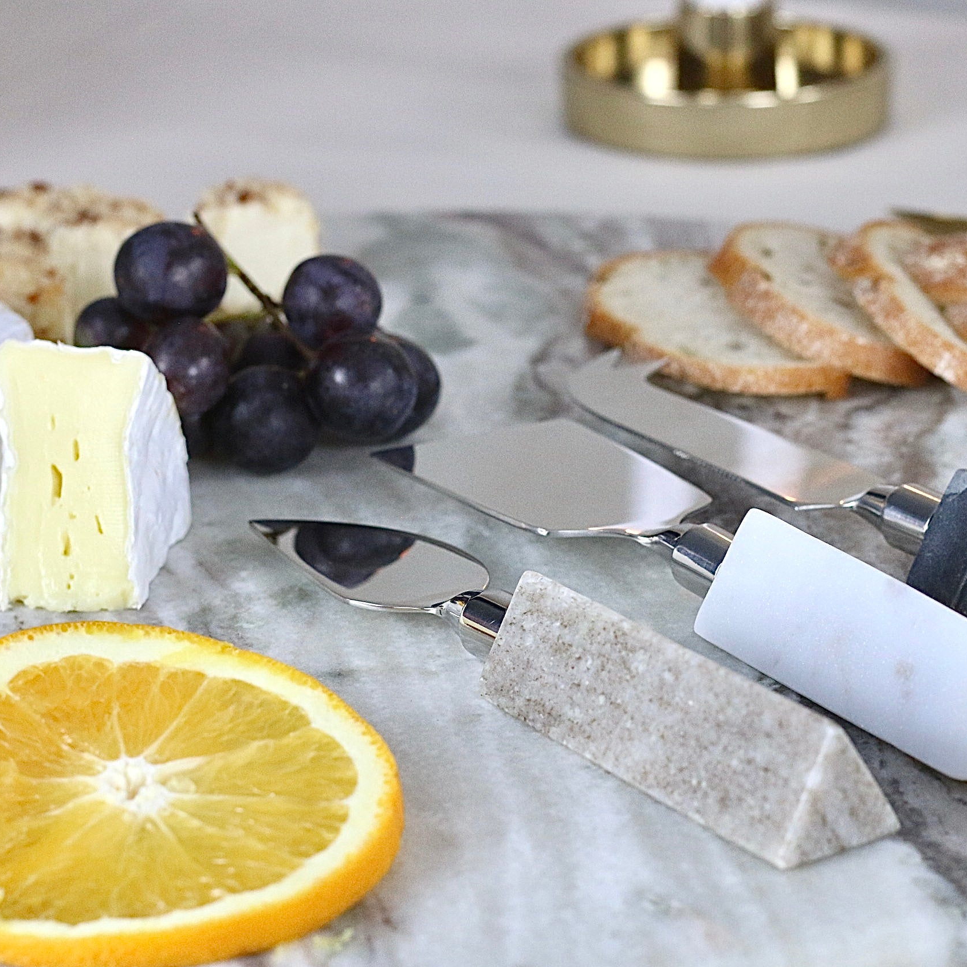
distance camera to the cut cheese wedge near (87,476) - 440 mm
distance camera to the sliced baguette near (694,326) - 552 mm
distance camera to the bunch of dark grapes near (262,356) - 501 mm
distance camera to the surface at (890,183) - 696 mm
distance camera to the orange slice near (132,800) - 368 mm
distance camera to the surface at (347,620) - 438 mm
